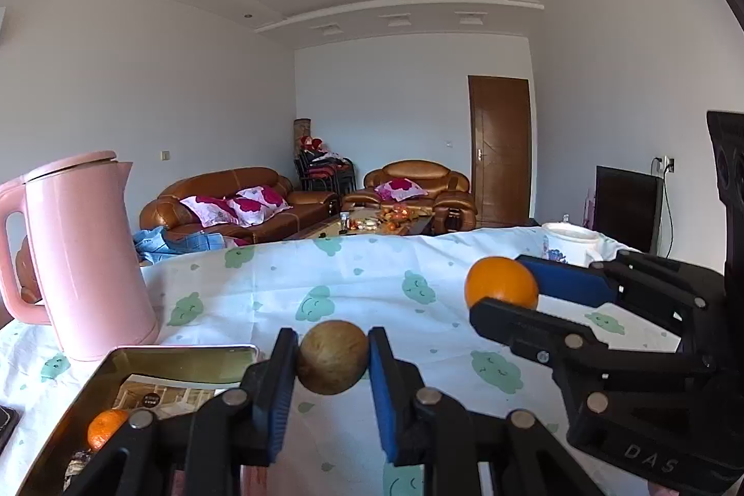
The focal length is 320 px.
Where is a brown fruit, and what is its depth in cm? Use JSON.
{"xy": [333, 359], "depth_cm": 10.0}
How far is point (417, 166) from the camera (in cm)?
374.7
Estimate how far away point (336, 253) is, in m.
0.453
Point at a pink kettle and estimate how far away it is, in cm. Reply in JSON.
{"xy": [96, 306], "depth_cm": 25.8}
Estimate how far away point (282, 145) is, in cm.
426.2
